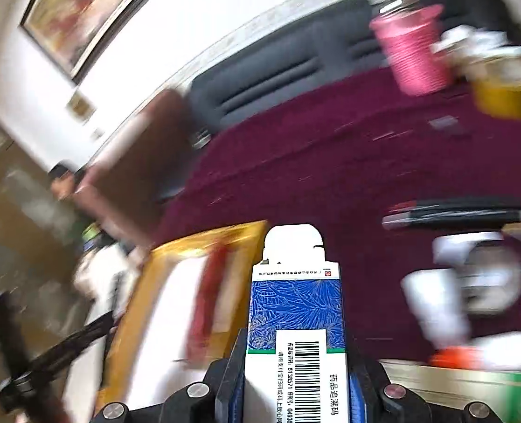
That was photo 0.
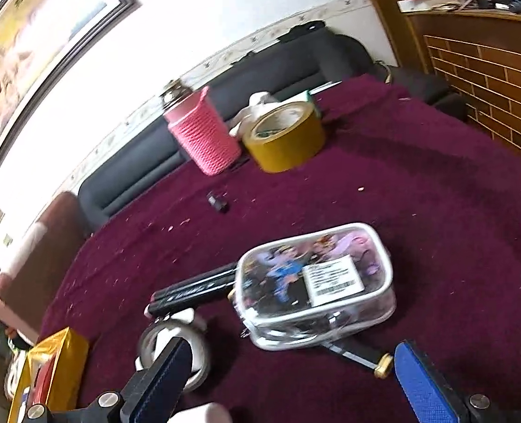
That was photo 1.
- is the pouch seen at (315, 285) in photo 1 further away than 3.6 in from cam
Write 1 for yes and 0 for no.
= 1
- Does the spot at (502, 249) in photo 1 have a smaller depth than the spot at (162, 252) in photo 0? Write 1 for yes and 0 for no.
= 1
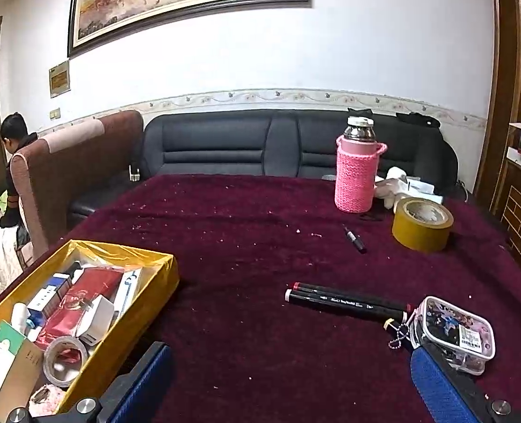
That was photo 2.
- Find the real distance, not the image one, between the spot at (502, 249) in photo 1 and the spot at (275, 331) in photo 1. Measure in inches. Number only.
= 6.4
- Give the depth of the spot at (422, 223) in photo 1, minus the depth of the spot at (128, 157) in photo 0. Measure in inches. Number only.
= -49.1
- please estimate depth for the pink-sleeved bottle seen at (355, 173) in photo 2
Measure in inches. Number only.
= 20.3
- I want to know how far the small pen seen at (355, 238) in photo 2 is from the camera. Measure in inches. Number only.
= 17.6
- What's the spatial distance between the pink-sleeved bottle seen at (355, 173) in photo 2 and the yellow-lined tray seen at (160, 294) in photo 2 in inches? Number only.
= 15.6
